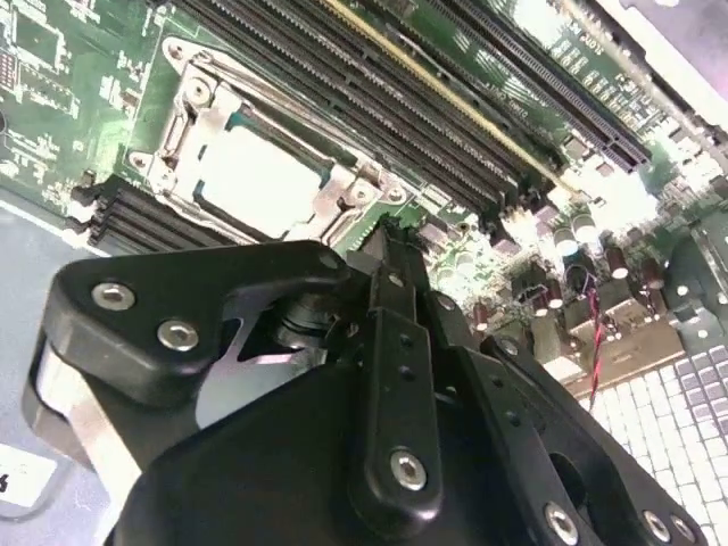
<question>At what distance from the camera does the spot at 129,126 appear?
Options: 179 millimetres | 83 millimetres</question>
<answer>179 millimetres</answer>
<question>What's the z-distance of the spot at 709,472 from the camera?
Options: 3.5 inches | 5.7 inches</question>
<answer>5.7 inches</answer>
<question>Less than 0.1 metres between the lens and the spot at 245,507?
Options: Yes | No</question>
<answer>Yes</answer>
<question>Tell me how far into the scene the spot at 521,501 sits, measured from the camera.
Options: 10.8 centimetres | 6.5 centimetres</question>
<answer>6.5 centimetres</answer>
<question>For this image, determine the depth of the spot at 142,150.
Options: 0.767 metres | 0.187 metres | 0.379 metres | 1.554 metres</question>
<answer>0.187 metres</answer>
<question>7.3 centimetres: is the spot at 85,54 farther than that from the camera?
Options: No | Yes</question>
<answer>Yes</answer>
